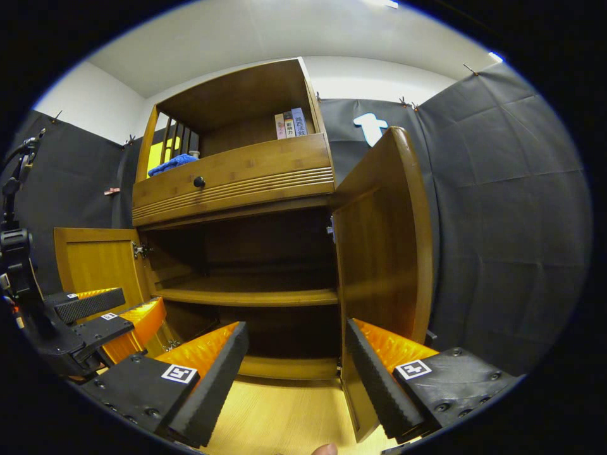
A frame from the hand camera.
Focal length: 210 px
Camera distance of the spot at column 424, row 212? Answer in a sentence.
It's about 9.9 cm away.
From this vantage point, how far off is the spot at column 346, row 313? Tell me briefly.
Depth: 33.0 cm.
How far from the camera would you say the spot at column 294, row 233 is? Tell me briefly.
Depth: 78.8 cm.
